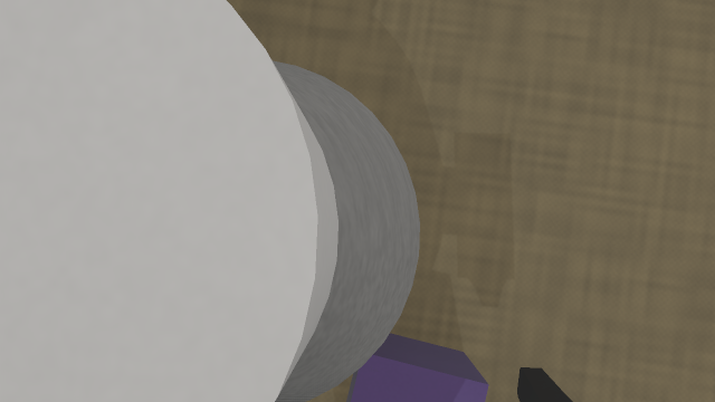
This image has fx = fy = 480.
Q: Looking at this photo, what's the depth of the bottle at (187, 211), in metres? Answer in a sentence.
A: The distance between the lens and the bottle at (187, 211) is 0.021 m.
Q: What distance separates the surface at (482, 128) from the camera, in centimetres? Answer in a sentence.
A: Measured from the camera, the surface at (482, 128) is 16.2 cm away.
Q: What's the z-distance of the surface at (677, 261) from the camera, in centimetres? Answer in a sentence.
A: The distance between the lens and the surface at (677, 261) is 15.7 cm.
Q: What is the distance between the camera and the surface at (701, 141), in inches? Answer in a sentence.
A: From where the picture was taken, the surface at (701, 141) is about 6.3 in away.
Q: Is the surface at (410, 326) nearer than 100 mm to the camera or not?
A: No
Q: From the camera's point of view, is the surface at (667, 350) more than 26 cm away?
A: No
